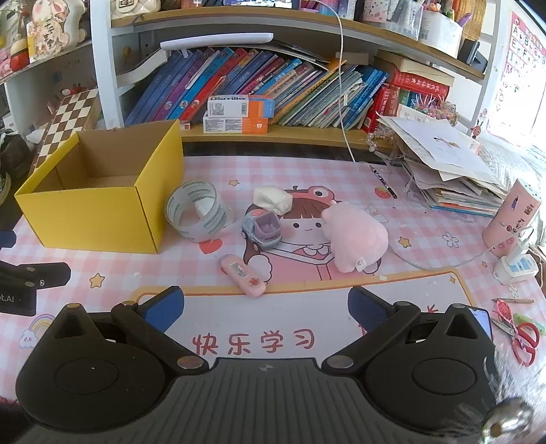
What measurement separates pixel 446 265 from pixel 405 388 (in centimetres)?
42.9

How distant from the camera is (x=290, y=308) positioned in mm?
300

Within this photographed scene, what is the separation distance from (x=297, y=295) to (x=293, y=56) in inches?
19.74

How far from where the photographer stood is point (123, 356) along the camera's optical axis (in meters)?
0.053

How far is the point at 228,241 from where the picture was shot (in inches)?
14.62

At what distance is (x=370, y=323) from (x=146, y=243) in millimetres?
308

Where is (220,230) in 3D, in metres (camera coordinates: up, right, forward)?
(-0.004, -0.066, 0.387)

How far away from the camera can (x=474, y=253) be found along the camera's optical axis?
0.382 metres

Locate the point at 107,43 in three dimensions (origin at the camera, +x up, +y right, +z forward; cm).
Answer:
(36.6, -31.2, 33.6)

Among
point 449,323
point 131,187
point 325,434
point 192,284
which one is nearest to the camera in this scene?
point 325,434

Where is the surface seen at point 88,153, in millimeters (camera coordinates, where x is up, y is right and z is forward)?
(155, -371, 430)

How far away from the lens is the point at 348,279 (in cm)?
33.5

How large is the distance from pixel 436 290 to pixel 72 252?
0.582m

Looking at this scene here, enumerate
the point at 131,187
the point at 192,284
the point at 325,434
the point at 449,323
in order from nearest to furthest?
the point at 325,434 < the point at 449,323 < the point at 131,187 < the point at 192,284

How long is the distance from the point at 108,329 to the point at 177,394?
0.161ft

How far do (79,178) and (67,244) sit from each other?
184mm

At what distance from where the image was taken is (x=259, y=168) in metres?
0.520

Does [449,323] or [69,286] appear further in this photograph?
[69,286]

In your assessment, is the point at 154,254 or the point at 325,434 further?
the point at 154,254

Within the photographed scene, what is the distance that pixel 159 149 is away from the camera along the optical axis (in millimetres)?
334

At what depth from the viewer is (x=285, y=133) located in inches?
22.38

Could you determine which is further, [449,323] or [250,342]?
[250,342]

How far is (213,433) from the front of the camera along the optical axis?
3.4cm
